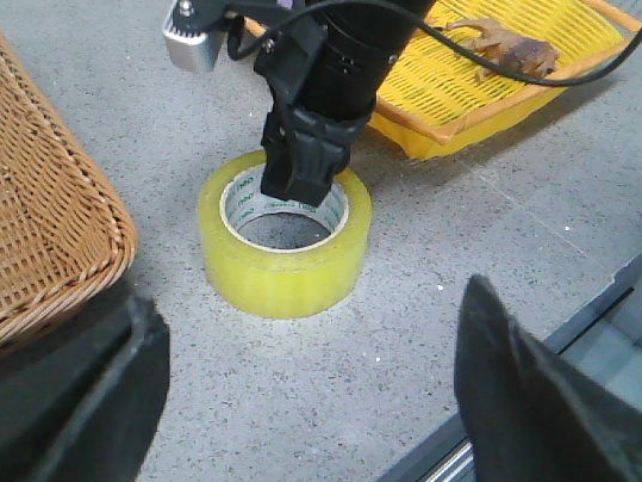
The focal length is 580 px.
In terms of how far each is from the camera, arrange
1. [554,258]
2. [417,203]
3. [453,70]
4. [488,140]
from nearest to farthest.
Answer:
[554,258] → [417,203] → [488,140] → [453,70]

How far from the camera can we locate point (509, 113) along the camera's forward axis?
430 mm

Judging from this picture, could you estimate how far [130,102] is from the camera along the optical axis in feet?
1.674

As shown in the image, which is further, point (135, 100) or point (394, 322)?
point (135, 100)

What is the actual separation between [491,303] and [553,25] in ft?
1.810

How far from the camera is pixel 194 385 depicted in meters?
0.339

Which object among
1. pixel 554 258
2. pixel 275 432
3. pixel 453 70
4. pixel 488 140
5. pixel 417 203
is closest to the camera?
pixel 275 432

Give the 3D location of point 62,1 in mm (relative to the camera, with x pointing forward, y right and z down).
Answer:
(618, -275, -255)

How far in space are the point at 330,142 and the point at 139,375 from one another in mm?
233

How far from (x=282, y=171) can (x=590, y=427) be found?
305mm

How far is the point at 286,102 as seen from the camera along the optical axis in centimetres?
30.6

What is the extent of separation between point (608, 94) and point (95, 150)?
18.47 inches

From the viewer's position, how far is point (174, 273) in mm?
390

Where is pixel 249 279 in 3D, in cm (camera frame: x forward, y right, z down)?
(34.6, -4.2, 2.3)

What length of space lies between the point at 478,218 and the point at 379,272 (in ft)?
0.311

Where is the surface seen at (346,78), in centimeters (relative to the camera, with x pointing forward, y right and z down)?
(29.8, 1.3, -8.4)

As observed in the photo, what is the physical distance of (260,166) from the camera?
0.396 metres

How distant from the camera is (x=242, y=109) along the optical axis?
512 mm

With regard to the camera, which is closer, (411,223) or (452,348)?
(452,348)

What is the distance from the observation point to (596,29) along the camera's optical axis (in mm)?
540

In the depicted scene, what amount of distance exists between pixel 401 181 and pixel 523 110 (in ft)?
0.360

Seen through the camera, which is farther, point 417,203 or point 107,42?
point 107,42

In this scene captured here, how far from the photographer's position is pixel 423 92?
20.70 inches
